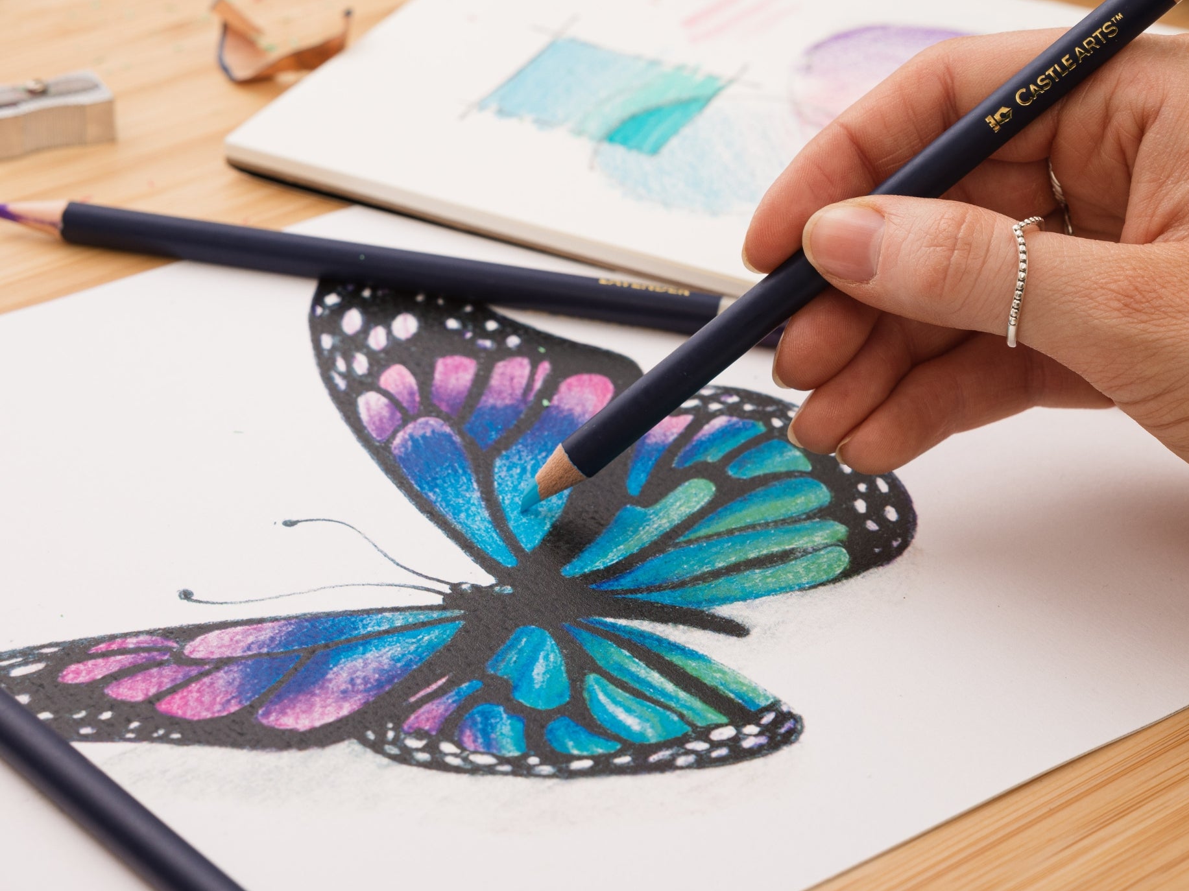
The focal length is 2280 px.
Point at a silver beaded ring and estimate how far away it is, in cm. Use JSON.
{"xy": [1020, 275], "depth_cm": 36.8}
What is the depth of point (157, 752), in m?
0.35
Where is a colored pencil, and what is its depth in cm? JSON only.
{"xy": [961, 146], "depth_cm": 38.8}
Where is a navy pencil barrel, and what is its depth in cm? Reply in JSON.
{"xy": [388, 270], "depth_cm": 43.0}
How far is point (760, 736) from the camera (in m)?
0.35
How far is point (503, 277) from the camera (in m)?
0.43
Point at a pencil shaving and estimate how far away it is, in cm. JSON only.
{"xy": [258, 45], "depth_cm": 49.2}
